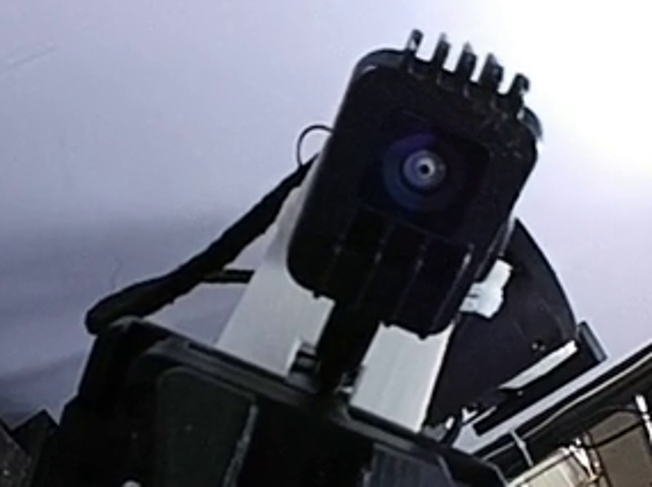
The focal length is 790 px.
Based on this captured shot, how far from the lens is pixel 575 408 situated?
74.6 cm

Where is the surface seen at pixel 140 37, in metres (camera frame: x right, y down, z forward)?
(-0.141, -0.165, 0.595)

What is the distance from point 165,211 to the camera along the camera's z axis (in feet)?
2.093

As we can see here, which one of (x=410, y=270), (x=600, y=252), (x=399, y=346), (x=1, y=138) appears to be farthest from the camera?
(x=600, y=252)

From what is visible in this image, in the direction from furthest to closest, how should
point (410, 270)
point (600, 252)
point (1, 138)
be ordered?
1. point (600, 252)
2. point (1, 138)
3. point (410, 270)

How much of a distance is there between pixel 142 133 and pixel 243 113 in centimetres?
8.2

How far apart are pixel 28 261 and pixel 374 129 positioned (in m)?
0.553

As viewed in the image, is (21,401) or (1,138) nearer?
(1,138)

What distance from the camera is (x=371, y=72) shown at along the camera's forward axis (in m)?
0.135

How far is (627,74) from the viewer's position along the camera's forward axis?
0.664 metres

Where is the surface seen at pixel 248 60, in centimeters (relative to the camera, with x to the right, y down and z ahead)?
(-5.9, -14.6, 61.4)

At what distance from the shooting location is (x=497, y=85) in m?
0.137

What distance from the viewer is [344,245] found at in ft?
0.490

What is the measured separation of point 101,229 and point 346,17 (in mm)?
264

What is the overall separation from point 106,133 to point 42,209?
0.083 meters

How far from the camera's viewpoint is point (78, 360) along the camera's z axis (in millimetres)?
663

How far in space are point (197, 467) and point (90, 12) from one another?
0.530 metres

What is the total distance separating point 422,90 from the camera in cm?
13.5

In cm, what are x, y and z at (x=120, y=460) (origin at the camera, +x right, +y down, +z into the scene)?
(-4.5, 4.8, 16.5)

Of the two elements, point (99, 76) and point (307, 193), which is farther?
point (99, 76)

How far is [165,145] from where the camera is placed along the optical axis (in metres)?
0.623

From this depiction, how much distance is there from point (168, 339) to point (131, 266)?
493mm

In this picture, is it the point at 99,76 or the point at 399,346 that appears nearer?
the point at 399,346
